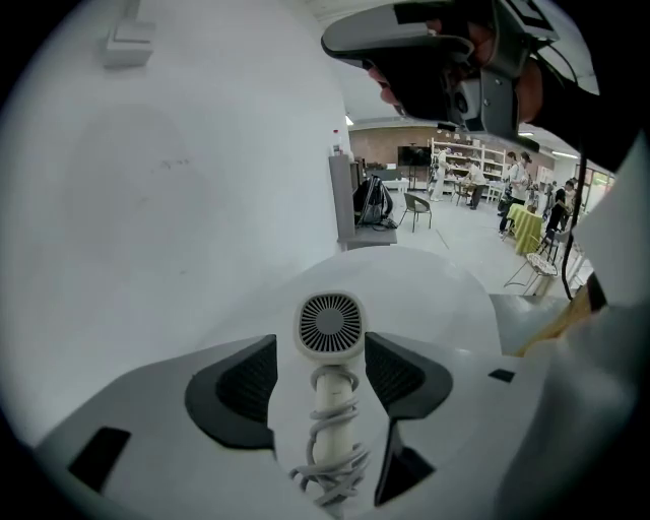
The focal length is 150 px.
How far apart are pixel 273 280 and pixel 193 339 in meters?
0.296

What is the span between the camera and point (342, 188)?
1.002m

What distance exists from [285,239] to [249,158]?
29.3 cm

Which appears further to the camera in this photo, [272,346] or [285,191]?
[285,191]

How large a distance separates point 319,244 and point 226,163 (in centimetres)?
62.8

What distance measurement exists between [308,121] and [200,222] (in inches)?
28.67

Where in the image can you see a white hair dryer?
[329,328]

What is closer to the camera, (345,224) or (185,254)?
(185,254)

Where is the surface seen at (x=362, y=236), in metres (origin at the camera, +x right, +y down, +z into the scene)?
(0.278, -0.176, 1.119)

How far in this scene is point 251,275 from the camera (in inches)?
16.01

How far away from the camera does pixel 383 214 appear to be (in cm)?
119.6

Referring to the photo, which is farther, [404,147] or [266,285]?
[404,147]

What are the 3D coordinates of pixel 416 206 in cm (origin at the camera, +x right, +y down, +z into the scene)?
(138.6, -80.1, 204.1)

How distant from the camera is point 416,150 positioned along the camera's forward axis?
3555 mm

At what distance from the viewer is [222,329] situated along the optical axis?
315 millimetres

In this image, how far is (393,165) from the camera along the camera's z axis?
13.126 ft

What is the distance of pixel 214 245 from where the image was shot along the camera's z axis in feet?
0.962

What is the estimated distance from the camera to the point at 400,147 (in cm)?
370.4
